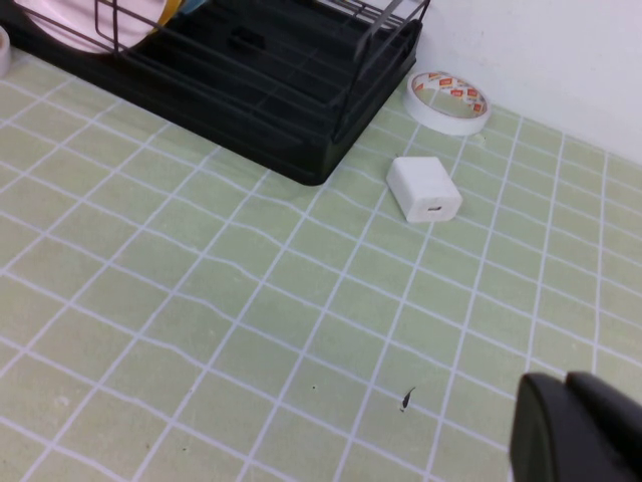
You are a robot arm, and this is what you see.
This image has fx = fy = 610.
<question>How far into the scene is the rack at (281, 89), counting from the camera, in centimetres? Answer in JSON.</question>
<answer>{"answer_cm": 56.6}</answer>
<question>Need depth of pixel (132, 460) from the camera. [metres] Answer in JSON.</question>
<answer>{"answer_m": 0.326}</answer>
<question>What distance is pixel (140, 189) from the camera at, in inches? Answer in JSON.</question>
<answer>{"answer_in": 18.2}</answer>
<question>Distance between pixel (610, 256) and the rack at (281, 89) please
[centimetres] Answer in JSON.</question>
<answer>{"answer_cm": 33.2}</answer>
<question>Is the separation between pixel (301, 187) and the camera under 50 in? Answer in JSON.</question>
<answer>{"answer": true}</answer>
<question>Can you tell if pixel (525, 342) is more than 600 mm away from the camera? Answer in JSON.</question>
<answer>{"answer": false}</answer>
